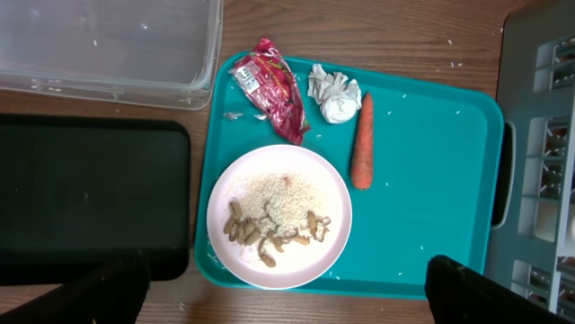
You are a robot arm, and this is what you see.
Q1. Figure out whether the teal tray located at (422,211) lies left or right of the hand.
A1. Right, as far as I can tell.

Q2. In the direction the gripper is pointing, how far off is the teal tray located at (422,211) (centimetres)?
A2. 27.7 centimetres.

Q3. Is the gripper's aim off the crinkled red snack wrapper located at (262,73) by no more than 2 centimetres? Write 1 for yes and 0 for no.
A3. 0

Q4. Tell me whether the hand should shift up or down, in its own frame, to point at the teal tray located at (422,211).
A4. Move the gripper down.

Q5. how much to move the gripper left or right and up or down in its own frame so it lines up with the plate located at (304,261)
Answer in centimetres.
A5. In the end effector's frame, pointing the fingers straight at the plate located at (304,261) calls for a shift of 2.2 centimetres to the right and 21.8 centimetres down.

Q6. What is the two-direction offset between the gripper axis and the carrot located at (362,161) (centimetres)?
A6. Go 9.7 centimetres to the right and 9.4 centimetres down.

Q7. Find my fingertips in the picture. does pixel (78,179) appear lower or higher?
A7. Pixel (78,179) is higher in the picture.

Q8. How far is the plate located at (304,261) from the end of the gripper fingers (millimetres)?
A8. roughly 312 millimetres

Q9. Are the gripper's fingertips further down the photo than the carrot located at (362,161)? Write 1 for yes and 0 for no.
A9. 1.

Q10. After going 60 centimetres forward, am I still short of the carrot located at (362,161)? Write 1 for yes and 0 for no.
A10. 0

